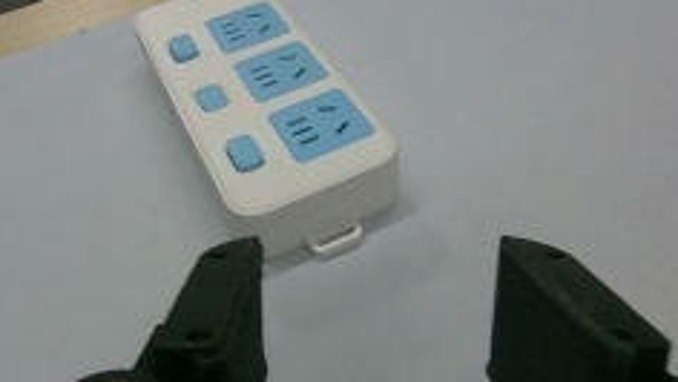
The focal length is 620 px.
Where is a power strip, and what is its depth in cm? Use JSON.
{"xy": [294, 145], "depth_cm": 24.5}
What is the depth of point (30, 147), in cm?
30.6
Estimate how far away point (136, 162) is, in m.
0.291
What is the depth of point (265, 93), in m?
0.267
